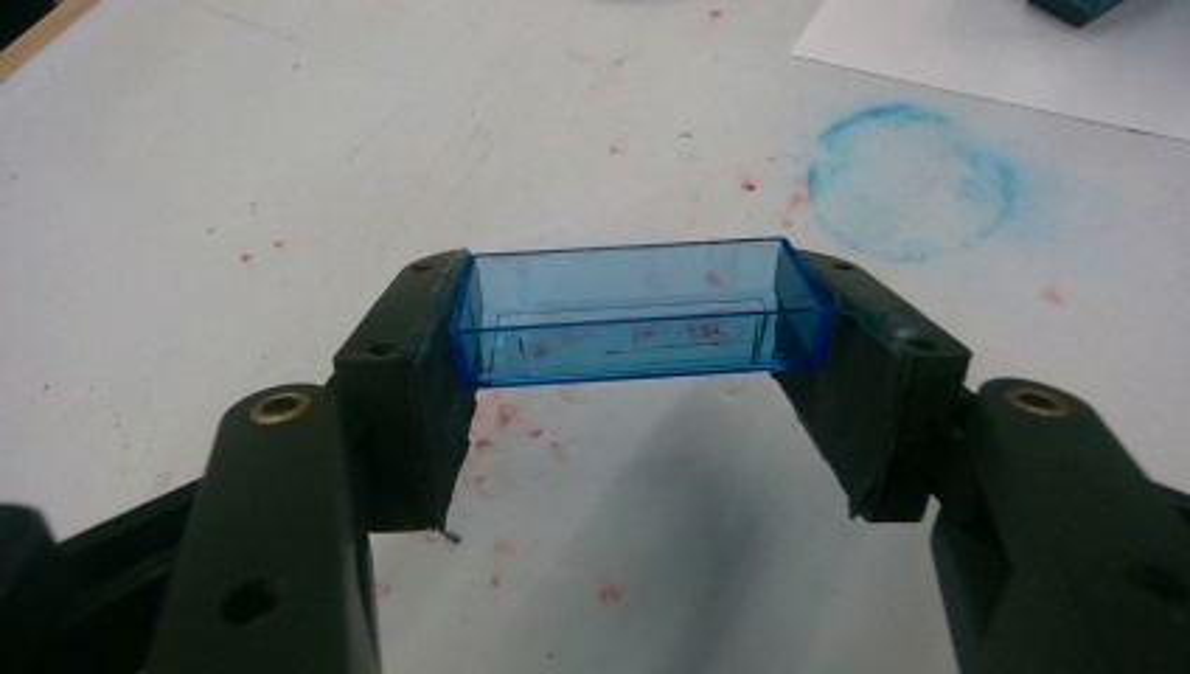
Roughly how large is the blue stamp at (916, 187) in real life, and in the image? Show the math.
True size ≈ 4.6 cm
Edges: (815, 157), (1008, 215)
Apparent size = √((1008 − 815)² + (215 − 157)²) = 202 px
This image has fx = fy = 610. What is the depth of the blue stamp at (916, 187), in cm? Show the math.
Depth = focal length × true size ÷ apparent size = 610 × 4.6 ÷ 202 = 13.9 cm
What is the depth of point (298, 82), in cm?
23.3
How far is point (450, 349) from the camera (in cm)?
8.9
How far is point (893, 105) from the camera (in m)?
0.16
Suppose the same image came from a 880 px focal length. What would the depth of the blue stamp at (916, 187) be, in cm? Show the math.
Depth = focal length × true size ÷ apparent size = 880 × 4.6 ÷ 202 = 20.0 cm
